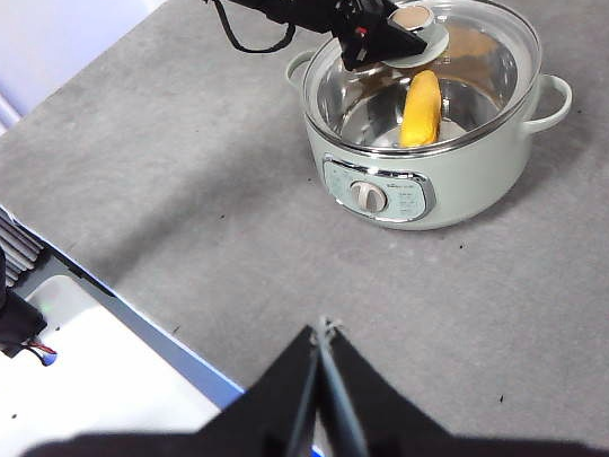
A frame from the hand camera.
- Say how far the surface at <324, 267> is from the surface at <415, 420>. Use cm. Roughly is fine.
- 49 centimetres
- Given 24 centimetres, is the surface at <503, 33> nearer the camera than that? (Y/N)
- N
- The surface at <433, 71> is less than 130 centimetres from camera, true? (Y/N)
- Y
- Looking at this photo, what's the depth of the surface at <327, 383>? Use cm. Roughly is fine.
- 10 centimetres
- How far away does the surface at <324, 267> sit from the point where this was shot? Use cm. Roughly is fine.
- 58 centimetres
